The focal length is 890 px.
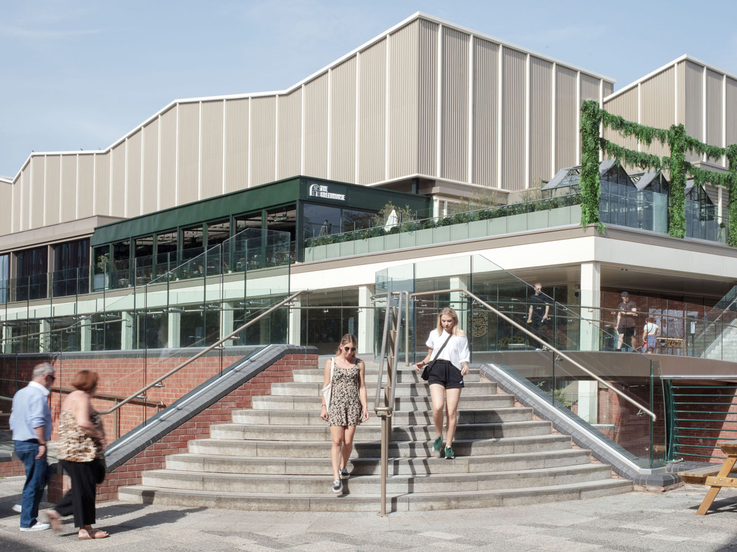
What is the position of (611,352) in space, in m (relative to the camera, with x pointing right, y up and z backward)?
(4.00, -1.26, -14.76)

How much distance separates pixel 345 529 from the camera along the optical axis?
8185 millimetres

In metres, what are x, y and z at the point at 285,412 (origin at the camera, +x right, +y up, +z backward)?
(-1.04, -1.70, -11.08)

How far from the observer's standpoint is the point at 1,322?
825 inches

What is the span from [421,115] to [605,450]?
25.9 meters

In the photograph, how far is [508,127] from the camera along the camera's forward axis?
3857cm

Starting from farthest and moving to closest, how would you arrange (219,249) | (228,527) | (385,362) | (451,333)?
(219,249)
(385,362)
(451,333)
(228,527)

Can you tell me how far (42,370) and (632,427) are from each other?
23.0 ft

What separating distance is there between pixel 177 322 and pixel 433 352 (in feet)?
18.6

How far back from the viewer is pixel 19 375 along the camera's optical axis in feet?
57.9

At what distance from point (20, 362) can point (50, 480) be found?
9.43 m

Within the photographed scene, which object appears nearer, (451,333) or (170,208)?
(451,333)

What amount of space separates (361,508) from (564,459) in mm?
2953

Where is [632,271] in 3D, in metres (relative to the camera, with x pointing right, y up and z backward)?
(7.75, 0.12, -26.29)

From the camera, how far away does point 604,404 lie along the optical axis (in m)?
11.7

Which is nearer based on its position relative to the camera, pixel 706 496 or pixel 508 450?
pixel 706 496

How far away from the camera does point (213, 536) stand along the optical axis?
783cm

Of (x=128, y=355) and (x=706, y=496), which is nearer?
(x=706, y=496)

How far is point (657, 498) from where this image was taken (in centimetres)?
996

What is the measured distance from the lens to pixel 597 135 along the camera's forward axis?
24820mm

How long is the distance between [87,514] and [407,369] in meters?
5.90

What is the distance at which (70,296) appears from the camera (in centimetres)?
3342

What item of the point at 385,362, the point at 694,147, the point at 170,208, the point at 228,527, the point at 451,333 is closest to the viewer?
the point at 228,527
